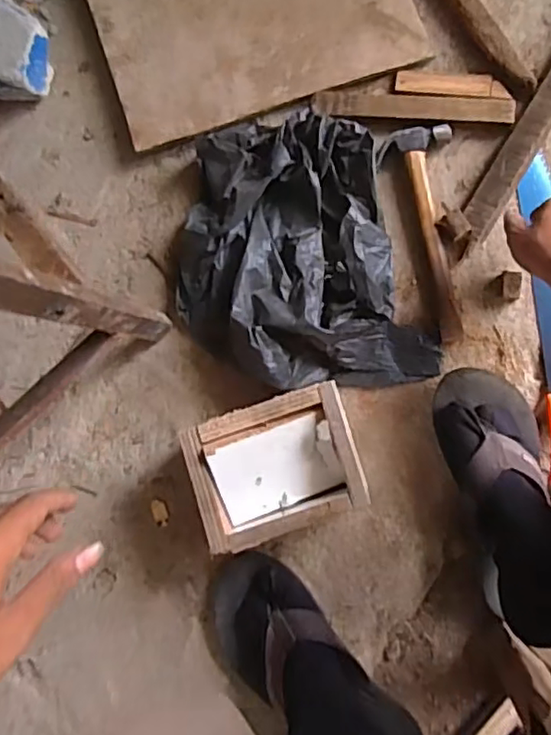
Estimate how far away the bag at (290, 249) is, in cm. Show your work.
Edges: (306, 108), (306, 387)
True size ~ 31.4 cm
Apparent size = 387 - 108 = 279 px
Focal length ~ 610 px
Distance from the camera = focal length * true size / apparent size = 610 * 31.4 / 279 = 68.7 cm
